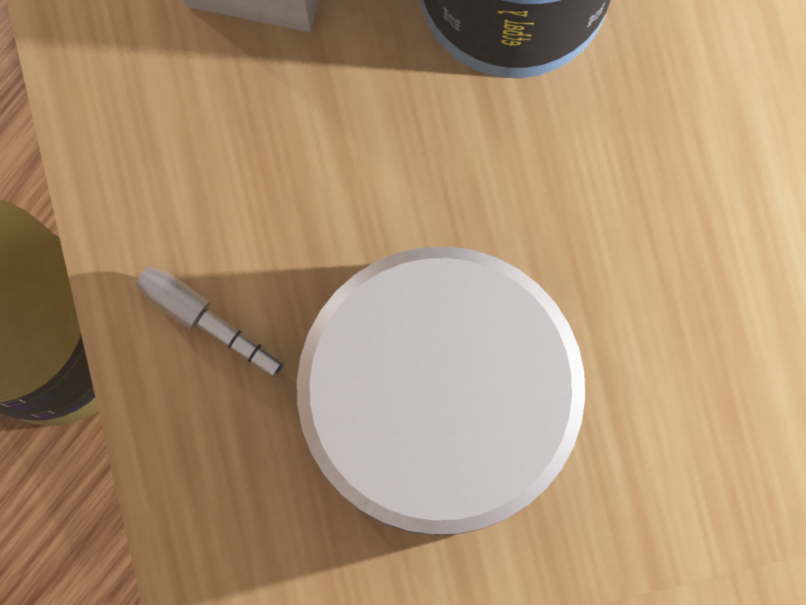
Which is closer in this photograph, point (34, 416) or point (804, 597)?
point (804, 597)

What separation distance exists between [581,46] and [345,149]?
0.080 metres

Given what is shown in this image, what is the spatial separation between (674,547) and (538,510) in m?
0.043

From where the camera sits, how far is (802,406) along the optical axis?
659mm

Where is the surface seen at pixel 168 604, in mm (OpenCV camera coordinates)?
(-72, 92, 653)

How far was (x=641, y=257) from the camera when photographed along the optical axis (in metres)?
0.664

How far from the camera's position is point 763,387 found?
0.660 metres

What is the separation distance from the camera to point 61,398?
0.885 metres

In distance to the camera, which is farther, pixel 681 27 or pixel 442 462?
pixel 681 27

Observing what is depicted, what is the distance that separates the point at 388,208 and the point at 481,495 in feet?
0.329

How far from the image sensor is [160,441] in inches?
25.93

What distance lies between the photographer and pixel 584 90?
0.671 metres

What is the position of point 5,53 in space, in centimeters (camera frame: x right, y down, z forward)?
(-18.6, -11.7, 99.9)

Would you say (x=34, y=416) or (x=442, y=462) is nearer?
(x=442, y=462)

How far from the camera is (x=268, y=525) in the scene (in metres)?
0.655

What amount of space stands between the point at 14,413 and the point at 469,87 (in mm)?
310

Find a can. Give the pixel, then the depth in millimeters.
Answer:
[440, 391], 625 millimeters

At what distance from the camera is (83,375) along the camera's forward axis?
2.883 feet
